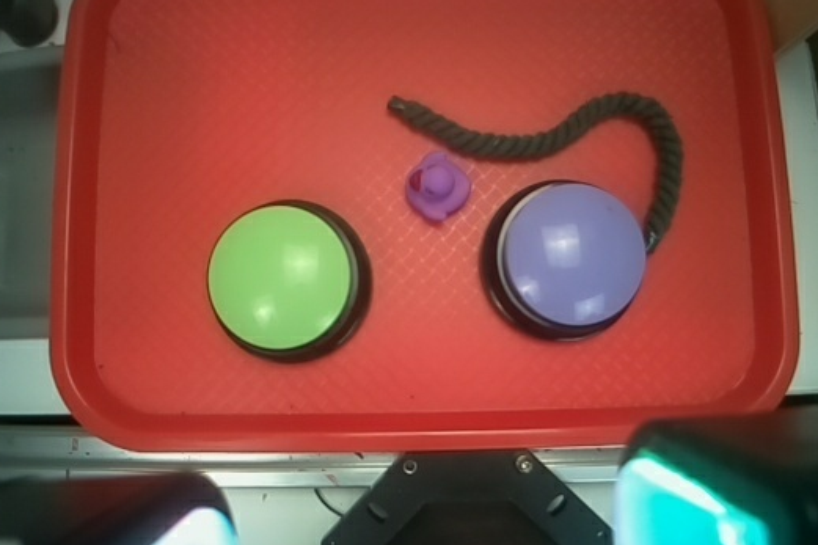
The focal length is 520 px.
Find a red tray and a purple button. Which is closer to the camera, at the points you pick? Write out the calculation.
Red tray: at (236, 74), depth ≈ 29.0 cm
Purple button: at (572, 259), depth ≈ 25.2 cm
Comparison: 25.2 < 29.0
Closer to the camera: purple button
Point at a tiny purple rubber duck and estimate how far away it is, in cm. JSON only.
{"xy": [437, 187], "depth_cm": 26.3}
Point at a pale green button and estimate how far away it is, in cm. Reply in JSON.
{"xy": [284, 280], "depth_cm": 25.2}
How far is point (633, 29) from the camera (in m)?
0.294
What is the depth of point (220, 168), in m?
0.288
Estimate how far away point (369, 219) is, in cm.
28.6
